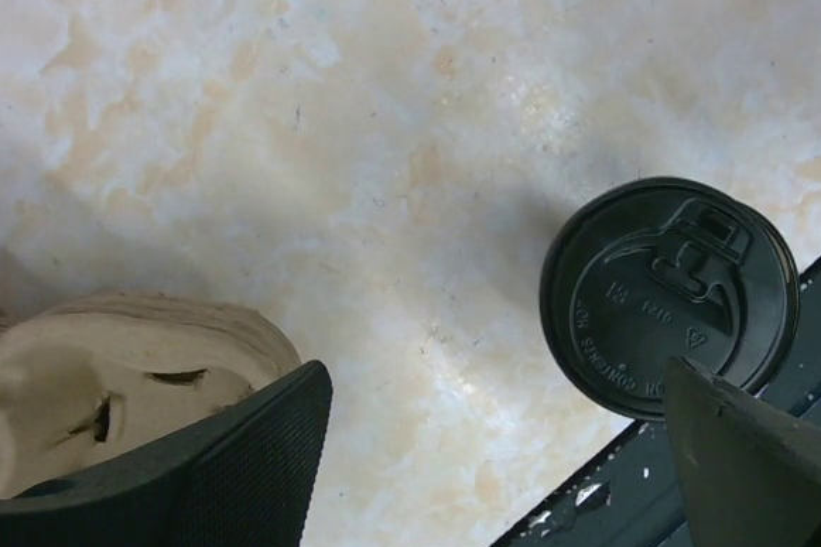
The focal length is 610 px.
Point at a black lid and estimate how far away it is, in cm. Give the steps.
Position in the image: (671, 273)
Edge pixels: (545, 329), (792, 259)
Apparent size = sqrt((792 - 545)**2 + (329 - 259)**2) = 257 px
Physical size ~ 9.2 cm
Depth = focal length * physical size / apparent size = 610 * 9.2 / 257 = 21.8 cm
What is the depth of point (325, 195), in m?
0.284
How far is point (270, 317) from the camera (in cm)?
28.7
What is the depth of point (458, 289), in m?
0.305
